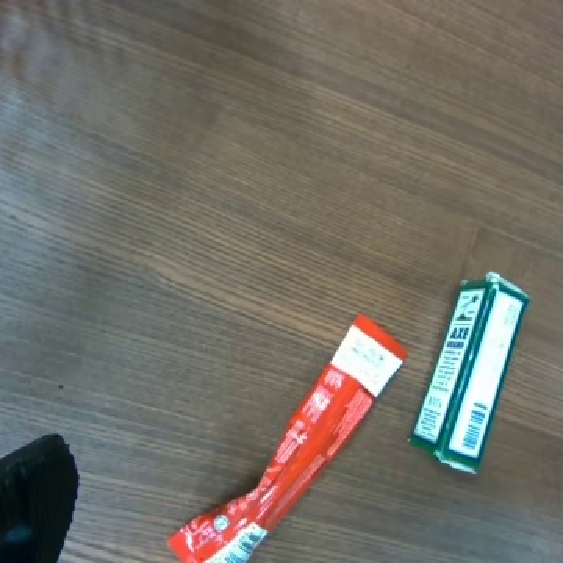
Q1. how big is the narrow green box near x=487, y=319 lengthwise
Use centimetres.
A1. A ruler laid along the narrow green box near x=487, y=319 would read about 9.8 centimetres.

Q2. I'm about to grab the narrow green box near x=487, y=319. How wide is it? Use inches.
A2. Side to side, the width of the narrow green box near x=487, y=319 is about 1.4 inches.

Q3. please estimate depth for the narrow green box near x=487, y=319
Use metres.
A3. The camera sees the narrow green box near x=487, y=319 at a depth of 0.263 metres.

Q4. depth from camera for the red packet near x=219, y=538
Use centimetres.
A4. From the viewpoint of this photo, the red packet near x=219, y=538 is 23.8 centimetres away.

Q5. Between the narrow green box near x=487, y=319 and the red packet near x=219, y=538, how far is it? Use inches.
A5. Going straight from the red packet near x=219, y=538 to the narrow green box near x=487, y=319 covers 6.7 inches.

